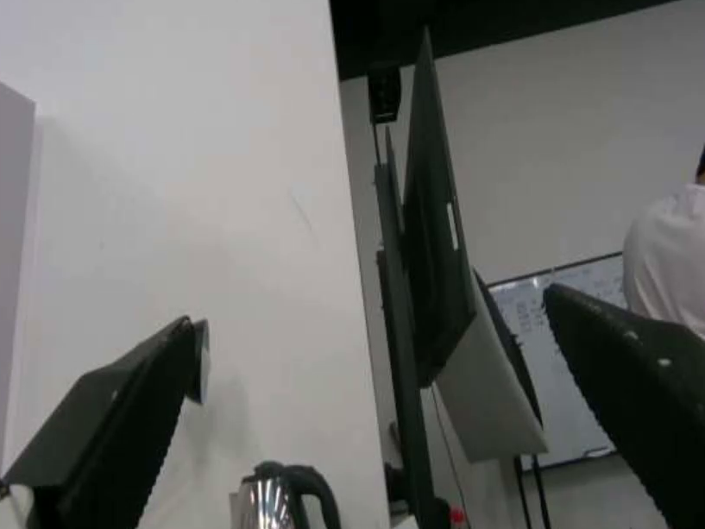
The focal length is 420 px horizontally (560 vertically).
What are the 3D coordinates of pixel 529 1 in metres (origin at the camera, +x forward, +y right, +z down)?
(3.271, 1.348, -1.502)

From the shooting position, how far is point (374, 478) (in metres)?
0.85

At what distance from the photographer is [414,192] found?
3.687ft

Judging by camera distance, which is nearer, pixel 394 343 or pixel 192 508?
pixel 192 508

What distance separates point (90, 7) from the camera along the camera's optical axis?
1.10 metres

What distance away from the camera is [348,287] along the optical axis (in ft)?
3.06

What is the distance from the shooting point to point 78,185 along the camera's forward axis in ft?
3.25

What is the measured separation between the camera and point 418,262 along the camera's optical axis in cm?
112.5

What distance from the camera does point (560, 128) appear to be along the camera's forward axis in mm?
3091

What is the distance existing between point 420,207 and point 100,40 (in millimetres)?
905

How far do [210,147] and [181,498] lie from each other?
601 mm

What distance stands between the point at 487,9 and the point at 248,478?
329.1 cm

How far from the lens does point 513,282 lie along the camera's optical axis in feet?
9.31

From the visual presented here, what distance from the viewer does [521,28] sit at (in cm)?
327.7

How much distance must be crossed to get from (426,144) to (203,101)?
0.56 m

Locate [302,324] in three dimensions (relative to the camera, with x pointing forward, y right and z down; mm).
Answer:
(918, -109, 99)

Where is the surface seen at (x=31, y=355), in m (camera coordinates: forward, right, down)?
(0.909, -0.729, 0.154)

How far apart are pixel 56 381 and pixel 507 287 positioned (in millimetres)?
2557

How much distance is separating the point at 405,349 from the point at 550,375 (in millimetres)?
2059

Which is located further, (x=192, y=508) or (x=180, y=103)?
(x=180, y=103)

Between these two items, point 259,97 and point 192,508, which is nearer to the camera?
point 192,508
